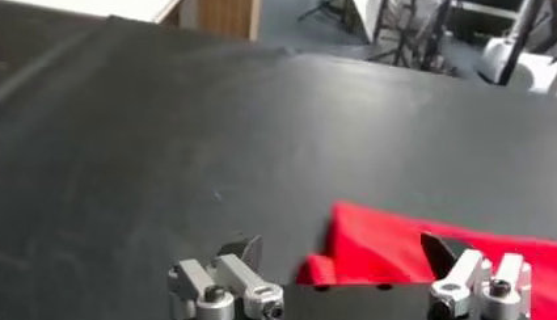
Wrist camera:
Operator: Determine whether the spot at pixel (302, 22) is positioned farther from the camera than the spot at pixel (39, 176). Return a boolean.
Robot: true
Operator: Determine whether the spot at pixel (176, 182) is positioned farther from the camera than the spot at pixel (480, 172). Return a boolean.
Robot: false
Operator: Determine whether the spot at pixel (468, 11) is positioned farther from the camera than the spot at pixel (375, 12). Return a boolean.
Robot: true
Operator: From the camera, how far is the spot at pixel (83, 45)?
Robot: 46.0 cm
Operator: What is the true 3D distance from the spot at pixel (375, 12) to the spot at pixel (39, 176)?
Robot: 316.8 cm
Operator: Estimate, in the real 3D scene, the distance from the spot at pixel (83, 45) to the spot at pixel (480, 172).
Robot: 41.3 cm
